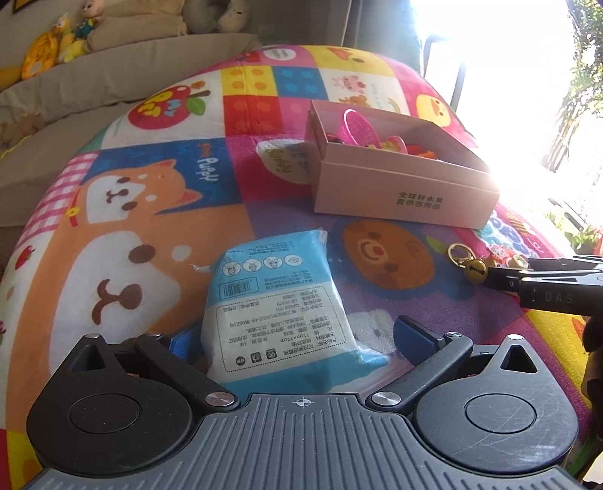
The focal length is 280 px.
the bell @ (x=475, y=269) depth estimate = 20.6 cm.
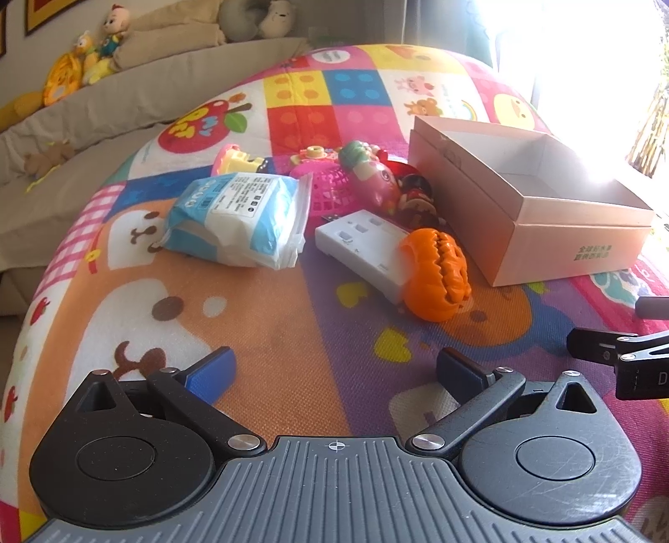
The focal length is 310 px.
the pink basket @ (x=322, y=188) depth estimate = 24.6 cm.
